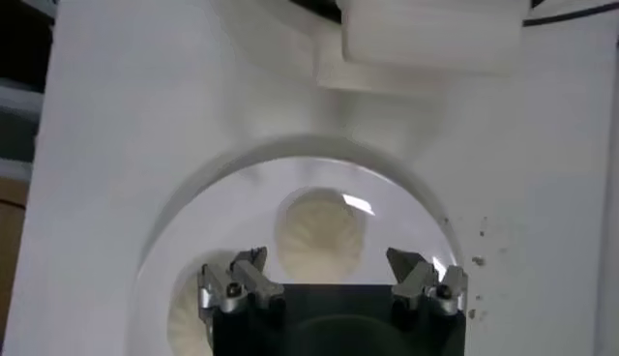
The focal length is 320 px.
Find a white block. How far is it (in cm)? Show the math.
Position in the image: (429, 34)
Endpoints: (342, 37), (520, 37)
Apparent size = 520 - 342 = 178 px
Physical size ≈ 7.6 cm
Distance = focal length · physical size / apparent size = 320 · 7.6 / 178 = 13.7 cm
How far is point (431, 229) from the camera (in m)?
0.302
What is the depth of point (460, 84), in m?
0.339
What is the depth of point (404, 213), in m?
0.302
